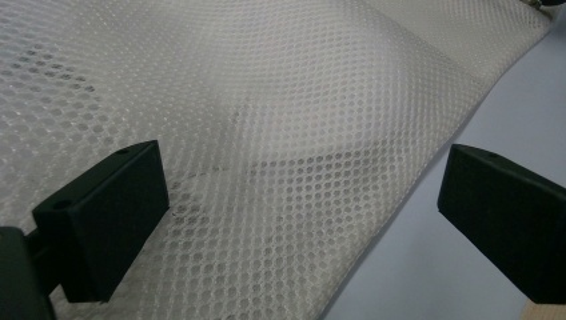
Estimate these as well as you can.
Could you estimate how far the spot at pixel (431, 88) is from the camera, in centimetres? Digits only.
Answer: 15.7
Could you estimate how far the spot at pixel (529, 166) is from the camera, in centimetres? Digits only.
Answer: 16.7
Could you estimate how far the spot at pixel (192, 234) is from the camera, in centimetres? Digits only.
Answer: 10.6
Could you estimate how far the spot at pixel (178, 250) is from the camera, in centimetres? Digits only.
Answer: 10.3
